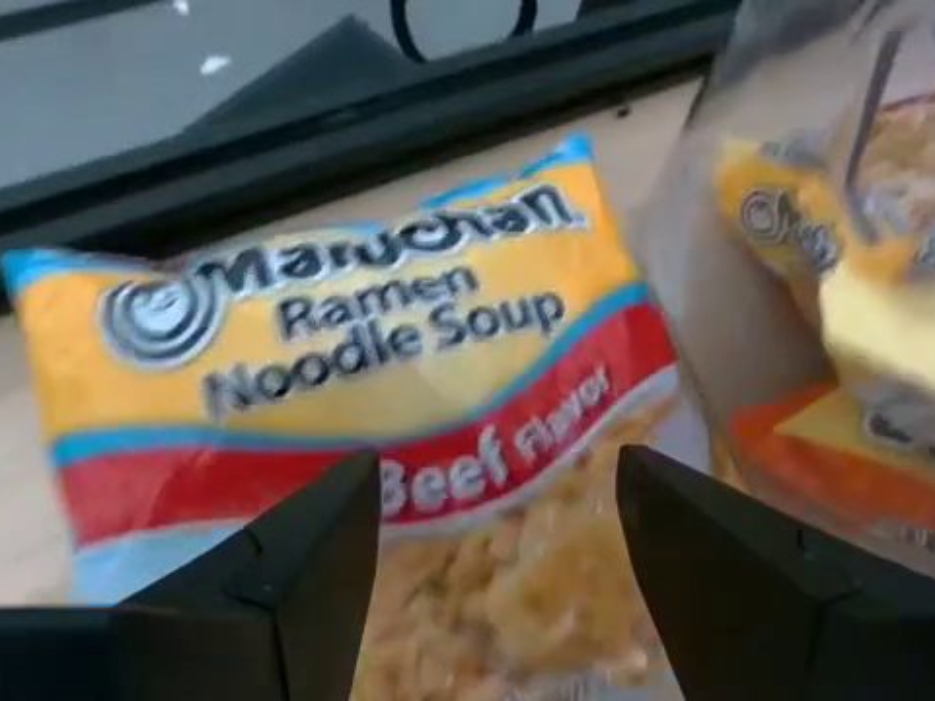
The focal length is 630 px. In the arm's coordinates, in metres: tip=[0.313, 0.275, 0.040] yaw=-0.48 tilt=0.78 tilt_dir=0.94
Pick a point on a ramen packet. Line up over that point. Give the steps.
Ramen packet: pixel (373, 390)
Spot straight below the gripper: (484, 478)
Gap right in the image ≈ -0.022 m
Gap up in the image ≈ 0.016 m
Image right, in the arm's axes = (cos(yaw), sin(yaw)) = (cos(-0.48), sin(-0.48)) = (0.887, -0.462)
Image up, in the arm's axes = (-sin(yaw), cos(yaw)) = (0.462, 0.887)
Move = gap right × image right + gap up × image up = -0.022 × (0.887, -0.462) + 0.016 × (0.462, 0.887) = (-0.012, 0.024) m
Goal = tip + move = (0.313, 0.275) + (-0.012, 0.024) = (0.301, 0.299) m
Length of the move = √((-0.012)² + 0.024²) = 0.027 m
Lined up to begin with (within 0.02 m)? 0.027 ≥ 0.02, so no
